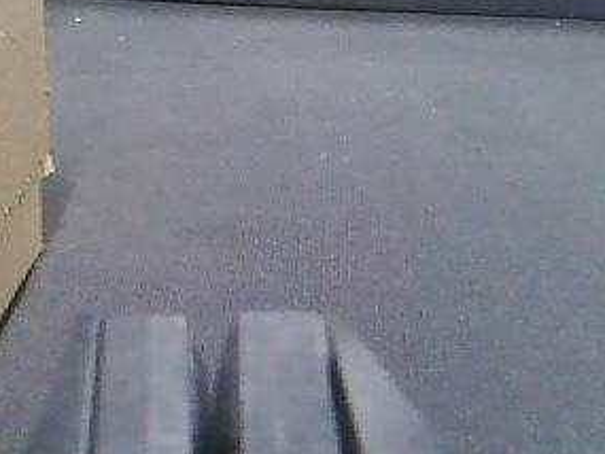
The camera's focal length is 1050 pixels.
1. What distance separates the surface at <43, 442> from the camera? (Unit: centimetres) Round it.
roughly 9 cm
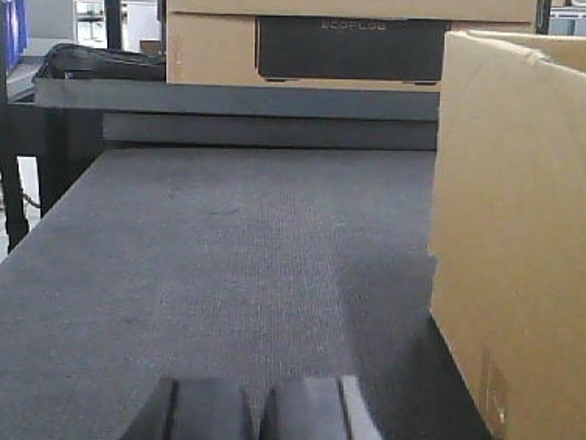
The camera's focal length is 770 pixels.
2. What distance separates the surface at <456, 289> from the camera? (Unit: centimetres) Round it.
roughly 48 cm
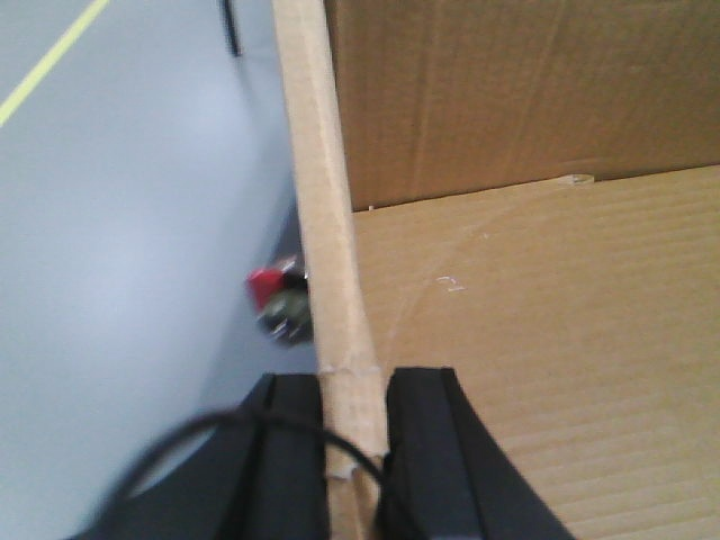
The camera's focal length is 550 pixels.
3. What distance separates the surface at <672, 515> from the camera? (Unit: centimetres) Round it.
roughly 25 cm
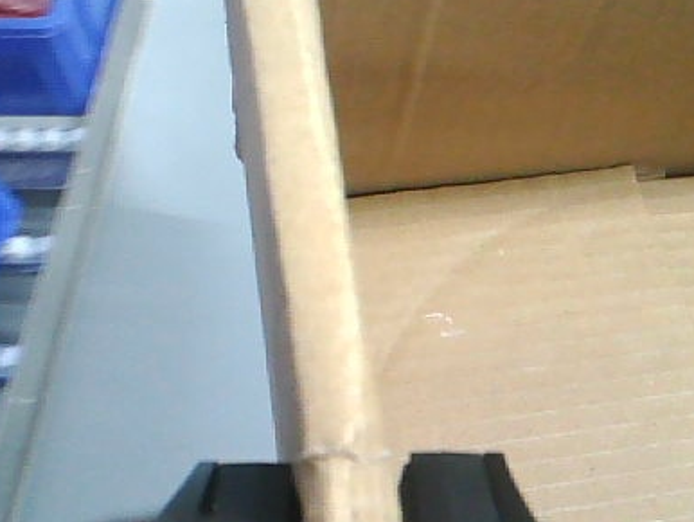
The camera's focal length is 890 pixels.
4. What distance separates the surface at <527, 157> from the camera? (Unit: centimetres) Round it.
roughly 32 cm
